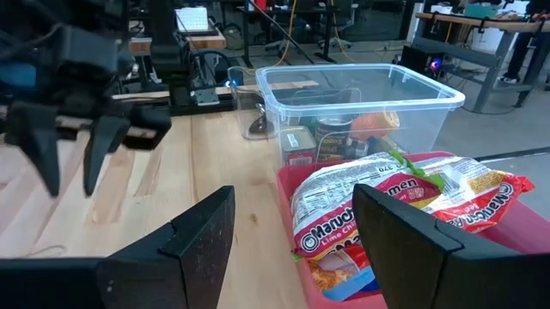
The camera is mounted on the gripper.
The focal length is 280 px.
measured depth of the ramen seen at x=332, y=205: 240 millimetres
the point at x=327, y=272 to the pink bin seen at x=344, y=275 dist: 15 millimetres
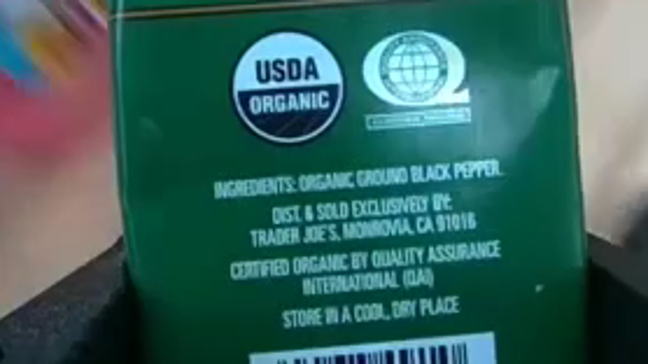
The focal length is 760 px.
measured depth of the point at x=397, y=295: 86 millimetres
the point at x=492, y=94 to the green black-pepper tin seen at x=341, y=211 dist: 22 millimetres
